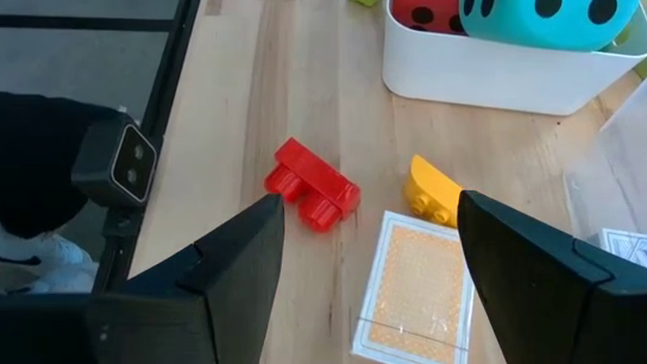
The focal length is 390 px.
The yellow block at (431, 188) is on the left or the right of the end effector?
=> Right.
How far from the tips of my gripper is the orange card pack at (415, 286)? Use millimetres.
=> 153mm.
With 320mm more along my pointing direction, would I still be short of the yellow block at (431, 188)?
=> No.
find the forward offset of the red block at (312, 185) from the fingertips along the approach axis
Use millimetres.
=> 137mm.
